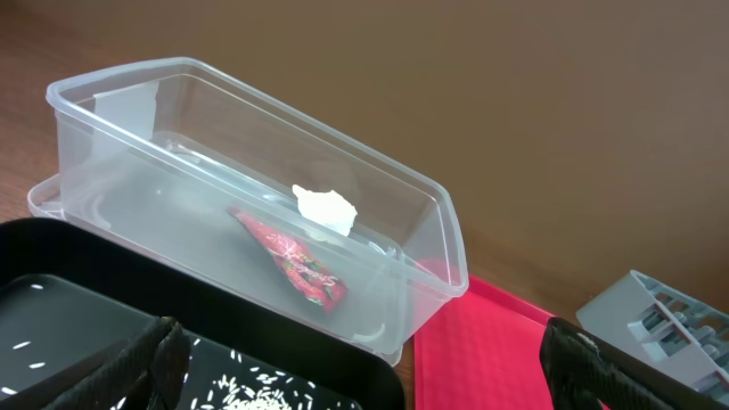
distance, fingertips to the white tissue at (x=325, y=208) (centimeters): 28.6
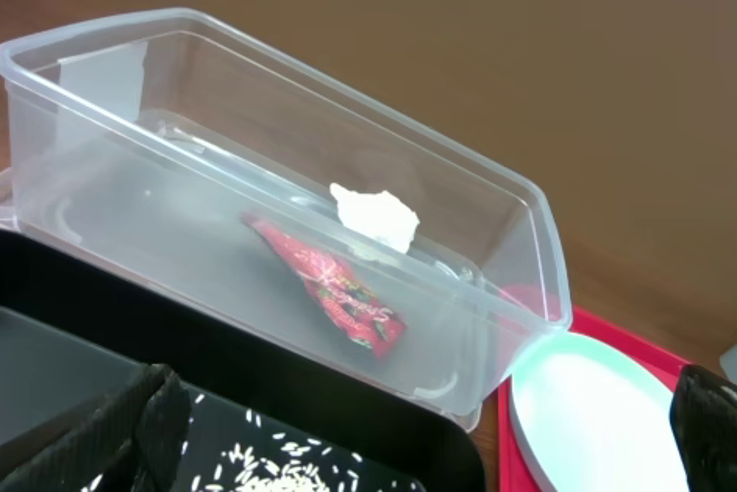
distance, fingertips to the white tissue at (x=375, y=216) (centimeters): 28.6
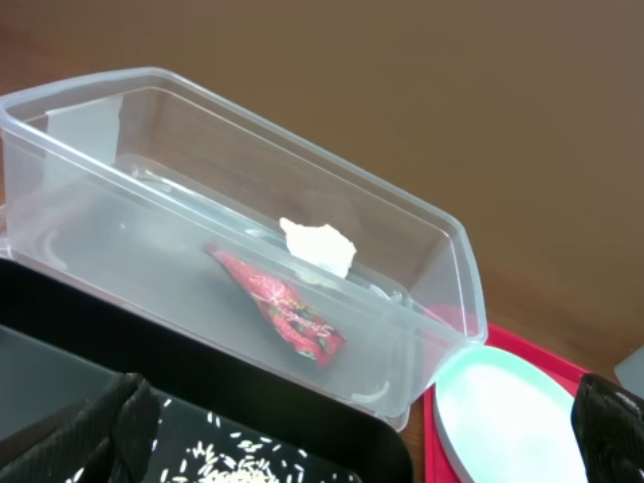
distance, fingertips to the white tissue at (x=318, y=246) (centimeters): 28.6
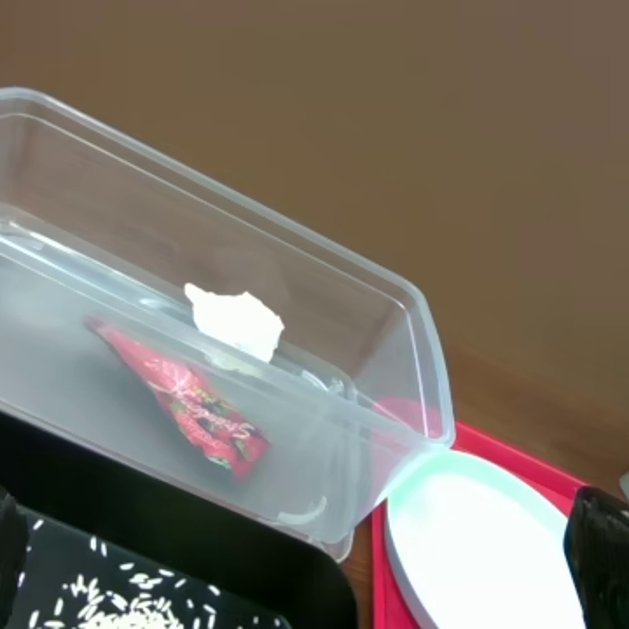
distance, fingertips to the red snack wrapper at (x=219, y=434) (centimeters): 19.2
